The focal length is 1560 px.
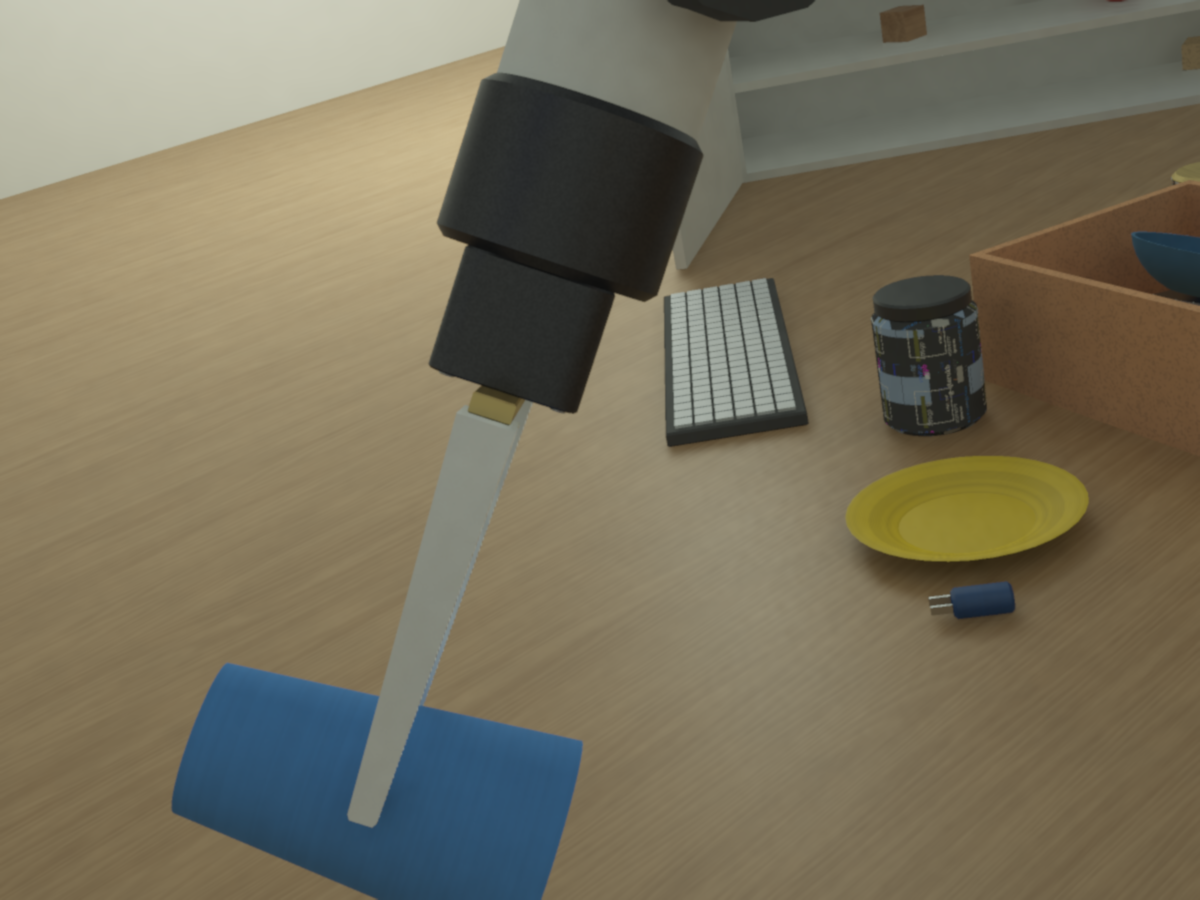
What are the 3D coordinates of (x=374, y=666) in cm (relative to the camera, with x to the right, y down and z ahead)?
(-16.6, 15.9, 114.4)

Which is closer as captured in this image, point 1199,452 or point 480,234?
point 480,234

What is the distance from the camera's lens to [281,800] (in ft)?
1.488

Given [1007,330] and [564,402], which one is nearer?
[564,402]

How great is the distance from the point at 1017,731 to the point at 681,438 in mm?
558

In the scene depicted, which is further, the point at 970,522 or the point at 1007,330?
the point at 1007,330

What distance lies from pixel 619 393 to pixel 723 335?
143 mm

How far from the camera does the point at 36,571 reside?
143.5 centimetres

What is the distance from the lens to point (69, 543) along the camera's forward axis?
1484 millimetres

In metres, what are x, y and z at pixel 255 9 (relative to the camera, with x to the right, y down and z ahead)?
(-0.853, -1.090, 3.855)

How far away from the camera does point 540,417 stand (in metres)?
1.562

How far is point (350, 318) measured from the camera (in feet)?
6.683

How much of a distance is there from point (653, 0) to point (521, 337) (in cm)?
9.9

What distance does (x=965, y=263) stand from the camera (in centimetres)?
176.6

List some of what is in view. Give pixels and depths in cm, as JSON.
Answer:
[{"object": "jar", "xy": [928, 355], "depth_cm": 130.4}, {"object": "cup", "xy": [434, 814], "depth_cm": 45.1}]

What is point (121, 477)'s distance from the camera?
1.630 meters

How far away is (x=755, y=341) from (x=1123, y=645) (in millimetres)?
682

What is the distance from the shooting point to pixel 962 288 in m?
1.312
